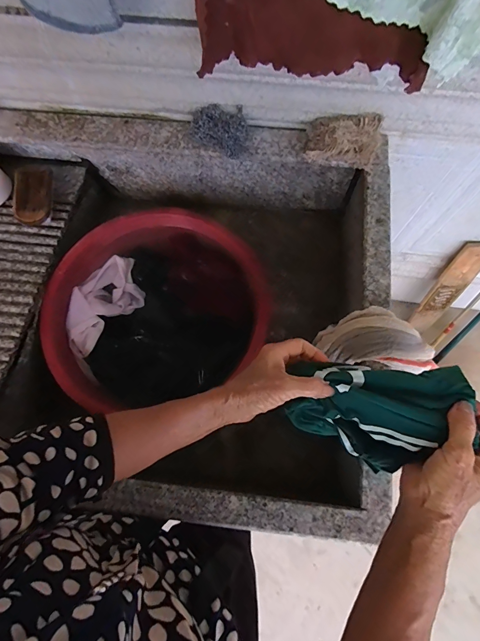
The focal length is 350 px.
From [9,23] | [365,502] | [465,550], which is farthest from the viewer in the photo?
[465,550]

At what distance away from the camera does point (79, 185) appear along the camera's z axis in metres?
0.689

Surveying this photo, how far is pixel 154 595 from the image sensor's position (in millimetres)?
281

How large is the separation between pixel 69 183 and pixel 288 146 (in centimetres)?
42.8

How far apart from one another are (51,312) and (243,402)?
0.423 m

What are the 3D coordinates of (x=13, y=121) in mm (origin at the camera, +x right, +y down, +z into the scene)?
(-389, -341, 604)

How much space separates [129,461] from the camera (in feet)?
1.066

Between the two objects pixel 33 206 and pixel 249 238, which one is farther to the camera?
pixel 249 238

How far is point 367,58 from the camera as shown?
0.402 meters

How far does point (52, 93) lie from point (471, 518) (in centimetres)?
153.1

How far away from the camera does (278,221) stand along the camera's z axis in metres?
0.768

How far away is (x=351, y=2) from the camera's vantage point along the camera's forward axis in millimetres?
342

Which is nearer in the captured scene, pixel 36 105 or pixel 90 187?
pixel 36 105

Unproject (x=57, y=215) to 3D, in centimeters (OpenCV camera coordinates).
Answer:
(-33.6, -19.3, 64.9)

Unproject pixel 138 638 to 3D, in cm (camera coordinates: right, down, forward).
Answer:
(-6.9, 21.6, 23.9)

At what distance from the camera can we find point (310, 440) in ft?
2.160

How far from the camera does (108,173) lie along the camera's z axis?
0.726 meters

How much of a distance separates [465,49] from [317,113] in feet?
0.723

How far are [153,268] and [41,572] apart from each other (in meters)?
0.489

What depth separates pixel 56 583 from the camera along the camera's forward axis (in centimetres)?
24.2

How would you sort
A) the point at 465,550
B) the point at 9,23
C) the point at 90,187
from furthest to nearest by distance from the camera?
1. the point at 465,550
2. the point at 90,187
3. the point at 9,23

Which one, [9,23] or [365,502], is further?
[9,23]

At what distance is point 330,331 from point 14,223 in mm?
598
